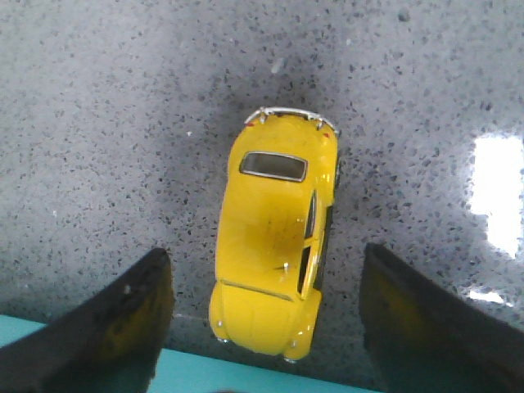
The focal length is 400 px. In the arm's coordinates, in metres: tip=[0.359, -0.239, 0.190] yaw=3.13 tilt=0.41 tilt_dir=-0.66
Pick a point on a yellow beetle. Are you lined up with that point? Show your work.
Yellow beetle: pixel (279, 196)
Spot straight below the gripper: (284, 266)
Offset right in the image ≈ -0.003 m
Offset up in the image ≈ 0.025 m
Image right, in the arm's axes = (cos(yaw), sin(yaw)) = (cos(3.13), sin(3.13)) = (-1.000, 0.012)
Image up, in the arm's axes = (-sin(yaw), cos(yaw)) = (-0.012, -1.000)
Move = offset right · image right + offset up · image up = -0.003 · (-1.000, 0.012) + 0.025 · (-0.012, -1.000) = (0.003, -0.025) m
Target = tip + move = (0.359, -0.239) + (0.003, -0.025) = (0.362, -0.264) m
Distance to move = √(0.003² + (-0.025)²) = 0.025 m
Lined up (within 0.02 m)? 0.025 ≥ 0.02, so no
